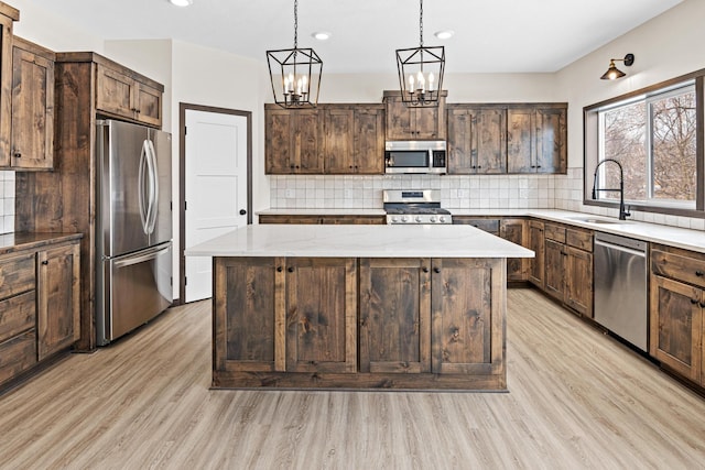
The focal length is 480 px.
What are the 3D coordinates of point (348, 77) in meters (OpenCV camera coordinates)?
(-0.05, -1.99, 6.09)

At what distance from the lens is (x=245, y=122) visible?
5.41 metres

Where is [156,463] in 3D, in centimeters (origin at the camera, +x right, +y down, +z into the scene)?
(-84, 99, 207)

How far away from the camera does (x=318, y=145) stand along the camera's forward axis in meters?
5.92

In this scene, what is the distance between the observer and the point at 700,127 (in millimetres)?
3553

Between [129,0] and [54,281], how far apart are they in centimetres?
225

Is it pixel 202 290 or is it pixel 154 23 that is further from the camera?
pixel 202 290

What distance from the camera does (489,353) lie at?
110 inches

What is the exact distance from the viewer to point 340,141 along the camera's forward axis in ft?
19.4

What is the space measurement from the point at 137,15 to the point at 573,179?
4.91 m

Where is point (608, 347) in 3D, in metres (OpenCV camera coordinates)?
(1.94, 0.85, 3.65)

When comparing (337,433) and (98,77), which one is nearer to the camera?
(337,433)

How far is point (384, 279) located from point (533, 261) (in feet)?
11.0

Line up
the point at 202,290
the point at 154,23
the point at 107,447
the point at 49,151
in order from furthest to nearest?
1. the point at 202,290
2. the point at 154,23
3. the point at 49,151
4. the point at 107,447

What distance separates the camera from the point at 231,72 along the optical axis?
17.3 ft

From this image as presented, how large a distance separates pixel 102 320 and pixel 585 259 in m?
3.95

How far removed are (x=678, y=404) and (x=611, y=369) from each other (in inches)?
21.5

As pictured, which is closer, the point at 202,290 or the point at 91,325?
the point at 91,325

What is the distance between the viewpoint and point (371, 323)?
9.16 ft

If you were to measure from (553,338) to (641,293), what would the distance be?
787 mm

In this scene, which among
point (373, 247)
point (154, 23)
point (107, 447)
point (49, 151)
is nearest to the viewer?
point (107, 447)

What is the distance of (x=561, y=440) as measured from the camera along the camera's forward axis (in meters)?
2.26

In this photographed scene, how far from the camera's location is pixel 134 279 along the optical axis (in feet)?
12.8
